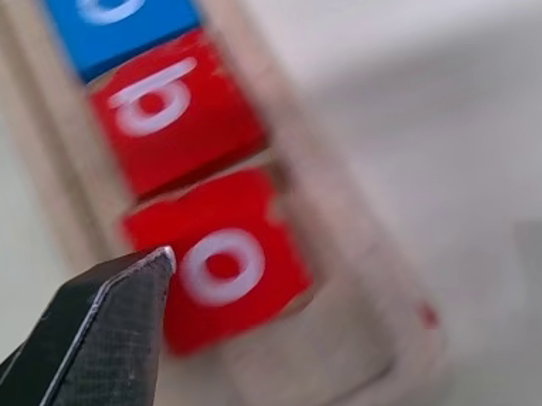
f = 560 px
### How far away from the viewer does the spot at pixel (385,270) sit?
The spot at pixel (385,270) is at a depth of 118 millimeters.

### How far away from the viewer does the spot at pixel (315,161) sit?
The spot at pixel (315,161) is at a depth of 126 millimeters.

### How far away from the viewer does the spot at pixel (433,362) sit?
The spot at pixel (433,362) is at a depth of 111 millimeters.

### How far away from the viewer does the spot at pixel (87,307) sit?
The spot at pixel (87,307) is at a depth of 71 millimeters.

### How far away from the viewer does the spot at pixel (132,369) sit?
The spot at pixel (132,369) is at a depth of 80 millimeters.

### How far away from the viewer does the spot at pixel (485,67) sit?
The spot at pixel (485,67) is at a depth of 133 millimeters.

